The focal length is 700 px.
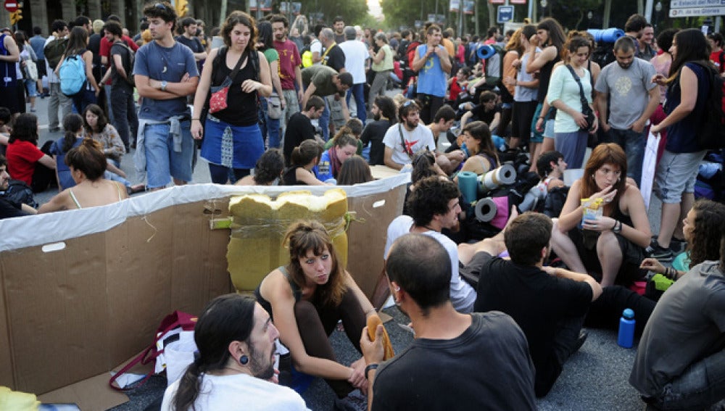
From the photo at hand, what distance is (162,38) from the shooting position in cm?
565

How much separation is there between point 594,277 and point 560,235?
14.9 inches

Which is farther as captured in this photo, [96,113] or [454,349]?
[96,113]

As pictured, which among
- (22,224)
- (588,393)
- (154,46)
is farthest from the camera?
(154,46)

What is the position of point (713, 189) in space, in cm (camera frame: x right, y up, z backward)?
(341, 16, -684)

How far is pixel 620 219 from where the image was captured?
16.2 feet

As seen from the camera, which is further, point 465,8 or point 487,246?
point 465,8

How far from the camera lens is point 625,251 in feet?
15.5

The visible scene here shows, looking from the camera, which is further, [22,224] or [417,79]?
[417,79]

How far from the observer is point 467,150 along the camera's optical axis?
7.38 m

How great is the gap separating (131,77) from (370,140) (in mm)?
3536

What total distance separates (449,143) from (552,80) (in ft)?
9.84

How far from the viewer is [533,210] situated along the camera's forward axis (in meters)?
5.88

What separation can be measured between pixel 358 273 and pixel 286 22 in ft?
18.2

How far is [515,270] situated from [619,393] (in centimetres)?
101

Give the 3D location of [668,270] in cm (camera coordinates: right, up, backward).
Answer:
(192, -40, -439)

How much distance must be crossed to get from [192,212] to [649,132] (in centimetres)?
478

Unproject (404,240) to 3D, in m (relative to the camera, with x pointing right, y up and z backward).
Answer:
(0.14, -0.12, -2.42)

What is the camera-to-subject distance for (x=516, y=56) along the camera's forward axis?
8766 millimetres

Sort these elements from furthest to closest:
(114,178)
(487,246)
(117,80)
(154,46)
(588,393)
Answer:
(117,80) → (114,178) → (154,46) → (487,246) → (588,393)

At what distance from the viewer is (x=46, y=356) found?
11.3 ft

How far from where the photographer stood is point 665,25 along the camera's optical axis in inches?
2126

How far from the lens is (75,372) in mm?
3607
